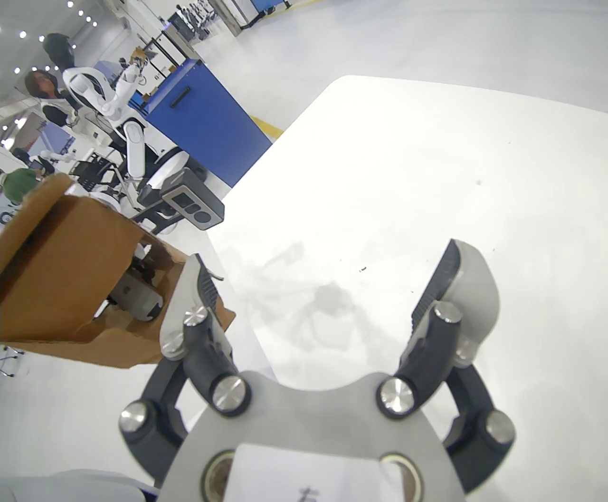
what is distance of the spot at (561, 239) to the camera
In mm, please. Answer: 248
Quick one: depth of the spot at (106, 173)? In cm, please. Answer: 305.2
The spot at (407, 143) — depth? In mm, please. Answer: 416
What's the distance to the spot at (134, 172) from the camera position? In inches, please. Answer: 83.7
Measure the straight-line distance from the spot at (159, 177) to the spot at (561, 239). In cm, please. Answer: 303.2
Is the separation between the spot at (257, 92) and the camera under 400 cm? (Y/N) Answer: Y
